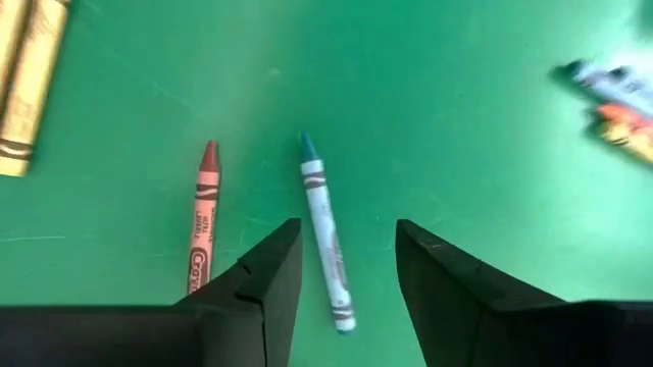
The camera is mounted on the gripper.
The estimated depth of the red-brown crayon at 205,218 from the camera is 137 millimeters.
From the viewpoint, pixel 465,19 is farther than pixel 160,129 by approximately 24 millimeters.
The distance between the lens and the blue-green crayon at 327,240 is 146 millimeters.
